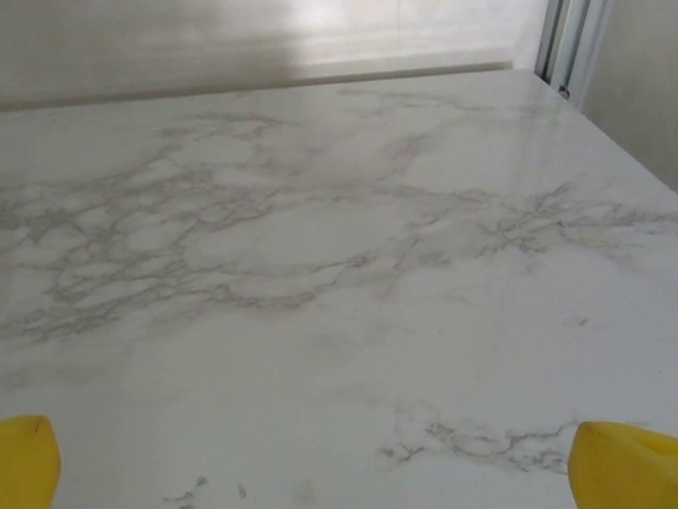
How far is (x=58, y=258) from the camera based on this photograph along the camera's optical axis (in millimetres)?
273

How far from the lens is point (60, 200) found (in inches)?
12.47

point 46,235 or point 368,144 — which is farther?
point 368,144

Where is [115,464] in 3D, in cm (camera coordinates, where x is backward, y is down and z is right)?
(-18.4, 7.6, -8.1)

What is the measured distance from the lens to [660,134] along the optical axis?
15.72 inches

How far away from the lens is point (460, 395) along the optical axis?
207 millimetres

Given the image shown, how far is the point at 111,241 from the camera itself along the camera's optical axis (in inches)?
11.20

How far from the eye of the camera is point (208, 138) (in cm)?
37.7

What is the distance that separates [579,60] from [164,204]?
38.7 cm

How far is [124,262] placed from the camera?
270mm

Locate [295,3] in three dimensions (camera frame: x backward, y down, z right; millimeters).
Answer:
(-433, -212, -37)

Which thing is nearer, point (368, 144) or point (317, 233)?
point (317, 233)

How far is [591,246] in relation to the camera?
27.7cm

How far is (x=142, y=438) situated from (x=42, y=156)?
10.21 inches

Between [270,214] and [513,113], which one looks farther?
[513,113]

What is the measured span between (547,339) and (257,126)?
25.9 cm

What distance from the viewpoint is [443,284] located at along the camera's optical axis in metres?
0.256

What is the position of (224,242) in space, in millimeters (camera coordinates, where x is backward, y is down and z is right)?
(-283, -7, -63)

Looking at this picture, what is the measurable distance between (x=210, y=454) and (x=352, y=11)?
1.271ft

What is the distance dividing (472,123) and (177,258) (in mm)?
240

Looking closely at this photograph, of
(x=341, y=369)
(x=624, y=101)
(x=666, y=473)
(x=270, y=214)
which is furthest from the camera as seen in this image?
(x=624, y=101)

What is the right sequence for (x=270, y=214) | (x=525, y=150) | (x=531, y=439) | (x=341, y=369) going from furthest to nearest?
(x=525, y=150) → (x=270, y=214) → (x=341, y=369) → (x=531, y=439)
